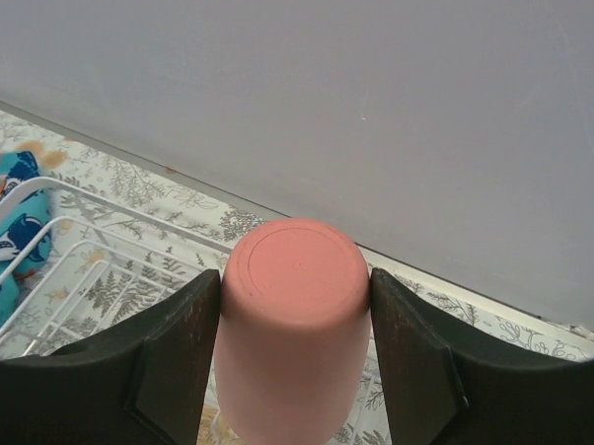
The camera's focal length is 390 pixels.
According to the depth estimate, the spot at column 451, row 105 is 22 centimeters from the camera.
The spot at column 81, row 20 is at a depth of 32 centimeters.
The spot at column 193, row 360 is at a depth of 10 centimeters.
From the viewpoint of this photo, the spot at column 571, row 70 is 18 centimeters away.
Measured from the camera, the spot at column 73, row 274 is 36 centimeters away.
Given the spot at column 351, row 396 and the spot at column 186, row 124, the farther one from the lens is the spot at column 186, row 124.
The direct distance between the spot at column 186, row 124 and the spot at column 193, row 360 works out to 30 centimeters.
